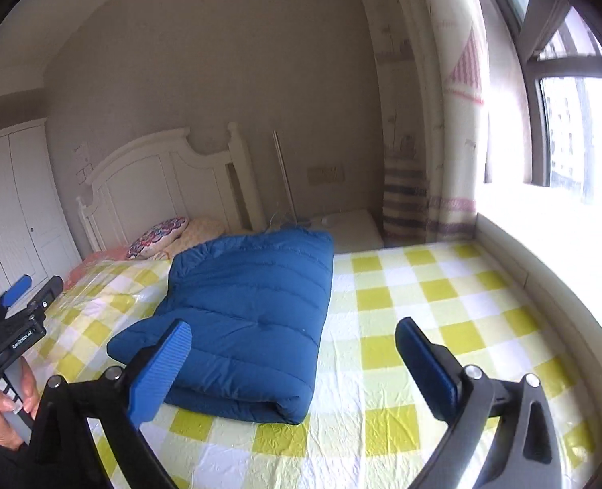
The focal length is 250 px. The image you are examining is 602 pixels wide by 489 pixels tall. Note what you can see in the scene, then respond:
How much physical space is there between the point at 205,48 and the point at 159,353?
4.758 feet

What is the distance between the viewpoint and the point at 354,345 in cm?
31.2

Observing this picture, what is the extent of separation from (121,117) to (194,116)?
600 millimetres

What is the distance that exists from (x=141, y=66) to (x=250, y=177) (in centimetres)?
106.5

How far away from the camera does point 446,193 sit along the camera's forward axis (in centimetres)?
46.3

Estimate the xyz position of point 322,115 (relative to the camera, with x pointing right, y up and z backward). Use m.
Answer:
(0.102, 0.606, -1.052)

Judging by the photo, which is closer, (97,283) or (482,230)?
(482,230)

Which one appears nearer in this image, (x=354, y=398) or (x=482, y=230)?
(x=354, y=398)

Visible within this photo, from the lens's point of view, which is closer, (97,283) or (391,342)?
(391,342)

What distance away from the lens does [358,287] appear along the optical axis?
429 millimetres

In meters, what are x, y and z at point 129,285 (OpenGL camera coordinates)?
(-0.457, -0.105, -0.541)

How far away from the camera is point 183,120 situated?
1.13 m

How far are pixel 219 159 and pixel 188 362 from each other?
1.14 meters

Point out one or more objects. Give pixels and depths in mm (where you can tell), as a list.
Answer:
- yellow-and-white checked bed sheet (414, 308): 347 mm
- bright window (567, 118)
- blue padded jacket (249, 308): 260 mm
- white bedside table (350, 228): 1036 mm

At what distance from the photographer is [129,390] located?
5.5cm

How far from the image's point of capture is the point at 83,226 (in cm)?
147.3

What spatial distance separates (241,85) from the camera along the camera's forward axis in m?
1.02

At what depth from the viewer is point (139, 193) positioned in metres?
1.29
